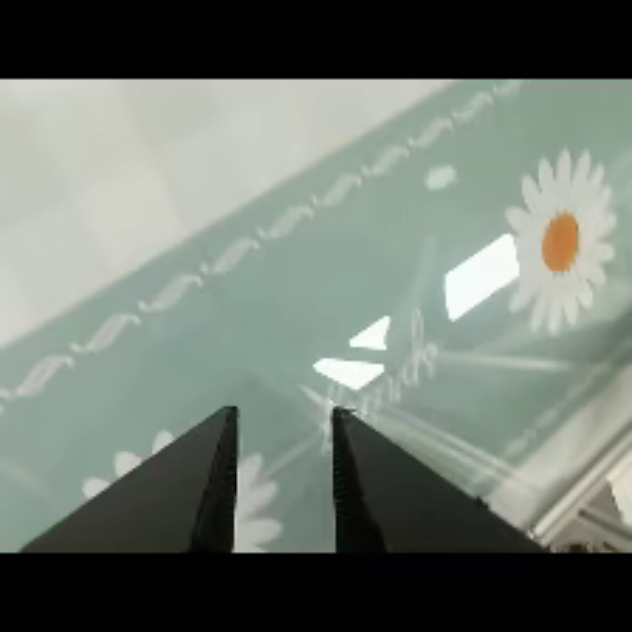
how much farther is the surface at column 331, row 117 compared to the surface at column 38, row 461 4.5 centimeters
Give me the range from the camera to the surface at column 345, row 213. 36.3 centimeters
What's the distance from my viewpoint to the surface at column 373, row 407? 40.2 centimeters
How far away from the viewer does the surface at column 258, row 382 sit? 35.5 centimeters
How far away does the surface at column 368, row 238 sit from the point where this was shot? 37.5 centimeters
I'd like the distance from the camera to the surface at column 413, row 289. 40.1 centimeters
